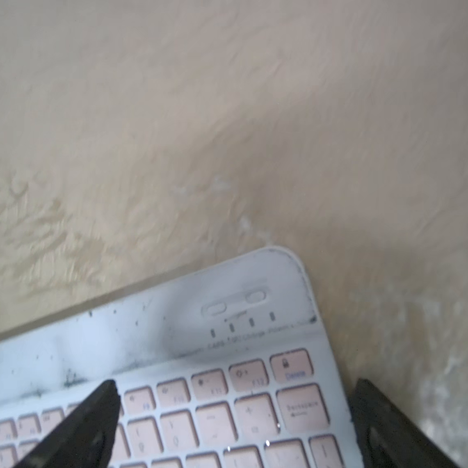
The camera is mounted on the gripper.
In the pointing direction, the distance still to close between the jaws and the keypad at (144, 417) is 1.3 cm.
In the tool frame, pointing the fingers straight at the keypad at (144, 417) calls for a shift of 4.0 cm to the left and 2.9 cm down.
